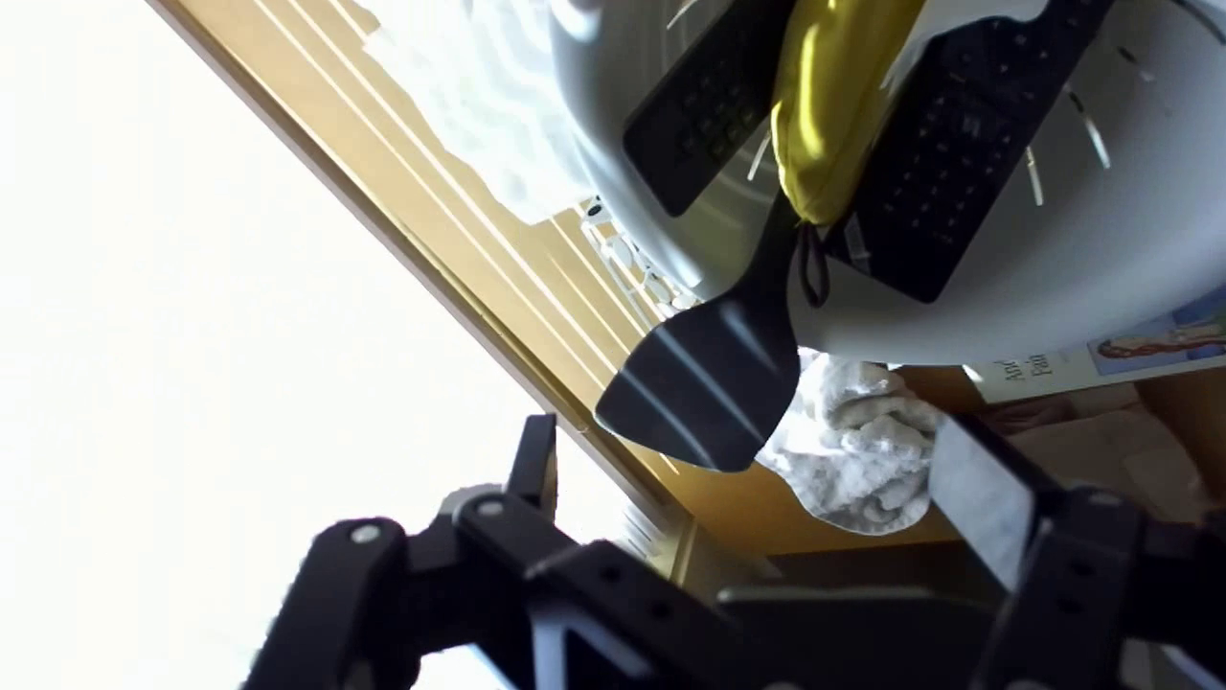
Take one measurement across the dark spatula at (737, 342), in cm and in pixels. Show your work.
Real size: about 6.1 cm
Endpoints: (689, 308), (796, 384)
Apparent size = sqrt((796 - 689)^2 + (384 - 308)^2) = 131 px
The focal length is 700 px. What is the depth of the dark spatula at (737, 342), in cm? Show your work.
Distance from the camera = focal length * real size / apparent size = 700 * 6.1 / 131 = 32.6 cm
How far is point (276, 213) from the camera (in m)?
0.559
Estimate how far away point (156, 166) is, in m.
0.503
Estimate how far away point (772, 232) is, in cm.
31.1
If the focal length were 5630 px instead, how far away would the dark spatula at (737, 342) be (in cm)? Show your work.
Distance from the camera = focal length * real size / apparent size = 5630 * 6.1 / 131 = 262.2 cm
